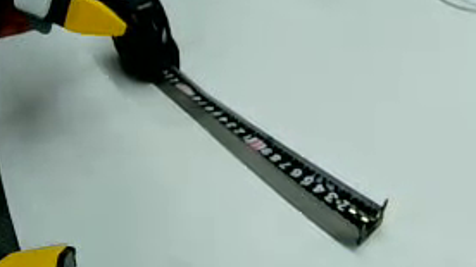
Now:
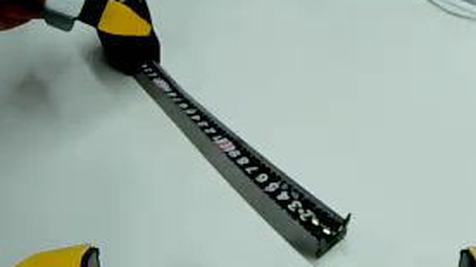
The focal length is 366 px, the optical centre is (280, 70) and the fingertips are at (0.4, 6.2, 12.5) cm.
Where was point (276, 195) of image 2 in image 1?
[312, 188]
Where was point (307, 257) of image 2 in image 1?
[347, 245]
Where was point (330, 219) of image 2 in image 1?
[367, 207]
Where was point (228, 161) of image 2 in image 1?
[260, 158]
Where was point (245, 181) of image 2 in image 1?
[280, 177]
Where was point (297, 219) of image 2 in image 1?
[335, 210]
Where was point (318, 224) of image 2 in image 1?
[356, 213]
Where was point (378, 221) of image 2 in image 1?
[411, 207]
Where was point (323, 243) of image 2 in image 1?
[363, 230]
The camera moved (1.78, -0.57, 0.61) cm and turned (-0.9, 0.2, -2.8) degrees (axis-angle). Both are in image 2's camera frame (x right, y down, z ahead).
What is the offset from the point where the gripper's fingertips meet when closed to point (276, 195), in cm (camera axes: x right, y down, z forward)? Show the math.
Match in image 1: (312, 188)
Lens distortion: small
With the camera's turn undone = (312, 188) rotated by (0.9, -0.2, 2.8) degrees = (305, 183)
Shift in x = 305 - 276 = 29 px
Pixels from centre = 305 - 280 = 25 px
Depth = (focal length × move right - pixels from centre × move ahead) / shift = (366 × 1.78 - 25 × 0.61) / 29 = (651.48 - 15.25) / 29 = 636.23 / 29 = 21.9 cm
Right of the camera ≈ -0.2 cm
Down from the camera ≈ 7.8 cm
Offset = (right, down, depth) - fingertips = (-0.2, 7.8, 21.9) - (0.4, 6.2, 12.5) = (-0.6, 1.6, 9.4) cm
Would closing now pinch that exact spot? no
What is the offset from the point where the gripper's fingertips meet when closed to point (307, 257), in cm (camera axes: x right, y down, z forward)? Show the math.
Match in image 1: (347, 245)
Lens distortion: too large to triangulate
Depth by eye ≈ 18.5 cm
Right of the camera ≈ 1.5 cm
Down from the camera ≈ 10.5 cm
Offset = (right, down, depth) - fingertips = (1.5, 10.5, 18.5) - (0.4, 6.2, 12.5) = (1.1, 4.3, 6.0) cm
Would closing now pinch that exact spot? no
